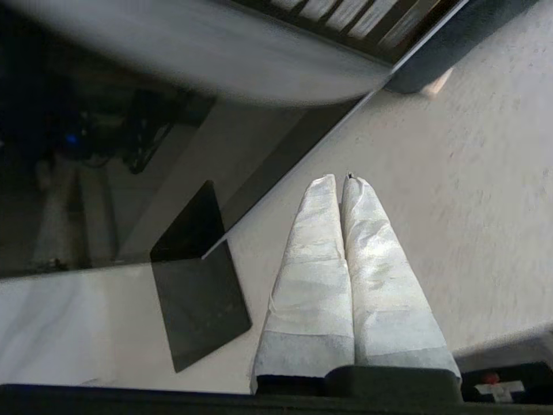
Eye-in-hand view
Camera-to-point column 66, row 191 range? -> 11 inches
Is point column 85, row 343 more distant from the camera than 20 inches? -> Yes
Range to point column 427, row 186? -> 11 inches
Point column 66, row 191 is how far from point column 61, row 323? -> 40 inches
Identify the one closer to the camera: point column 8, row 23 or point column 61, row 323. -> Point column 8, row 23
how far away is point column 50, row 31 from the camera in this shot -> 7 inches
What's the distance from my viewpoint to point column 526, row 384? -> 10 inches
